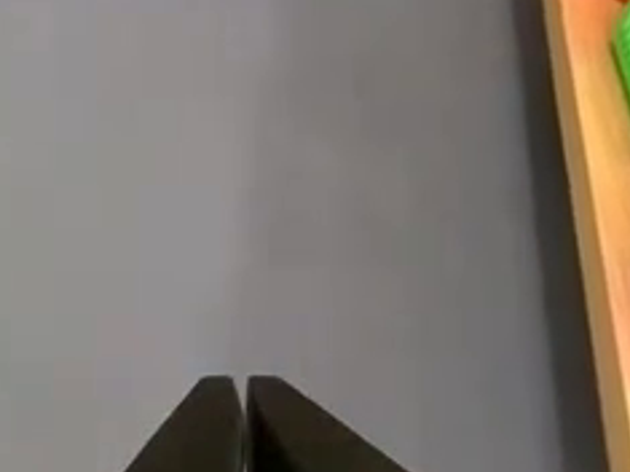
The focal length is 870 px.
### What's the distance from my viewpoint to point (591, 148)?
383 mm

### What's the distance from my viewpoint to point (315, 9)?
435 mm

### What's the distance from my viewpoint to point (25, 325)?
269 mm

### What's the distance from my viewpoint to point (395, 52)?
441 mm

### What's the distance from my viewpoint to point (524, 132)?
446 mm

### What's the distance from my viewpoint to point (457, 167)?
409 mm

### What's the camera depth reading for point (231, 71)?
383 mm

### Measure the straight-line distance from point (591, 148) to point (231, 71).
152 mm

